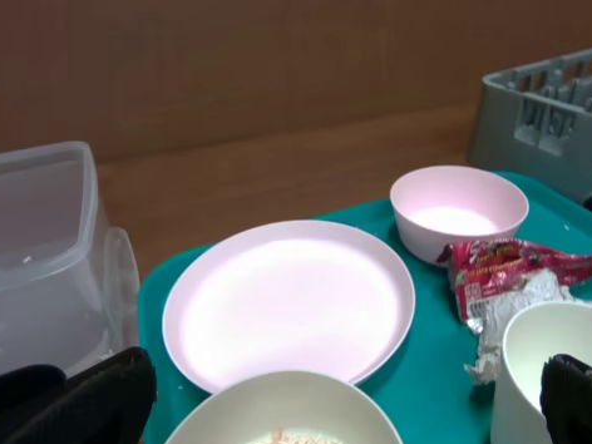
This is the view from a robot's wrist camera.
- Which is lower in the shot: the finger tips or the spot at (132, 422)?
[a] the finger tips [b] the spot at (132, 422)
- b
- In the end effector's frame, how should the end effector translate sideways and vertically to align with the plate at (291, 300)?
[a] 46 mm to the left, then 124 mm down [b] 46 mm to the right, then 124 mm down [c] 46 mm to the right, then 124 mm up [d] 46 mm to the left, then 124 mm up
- a
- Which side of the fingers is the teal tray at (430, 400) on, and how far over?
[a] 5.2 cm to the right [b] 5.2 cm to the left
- a
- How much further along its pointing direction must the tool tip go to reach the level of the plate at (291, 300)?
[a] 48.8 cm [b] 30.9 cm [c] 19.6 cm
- c
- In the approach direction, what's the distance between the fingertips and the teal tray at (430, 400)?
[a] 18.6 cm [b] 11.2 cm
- b
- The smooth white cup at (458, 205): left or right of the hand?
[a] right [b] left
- a
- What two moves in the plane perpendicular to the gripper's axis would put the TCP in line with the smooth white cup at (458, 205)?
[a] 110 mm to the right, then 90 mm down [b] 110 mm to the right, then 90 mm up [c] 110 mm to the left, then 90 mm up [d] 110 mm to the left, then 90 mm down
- a
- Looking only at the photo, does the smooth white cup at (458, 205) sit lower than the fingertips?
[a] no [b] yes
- a
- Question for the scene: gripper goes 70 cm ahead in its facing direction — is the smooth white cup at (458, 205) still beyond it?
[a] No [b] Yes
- a
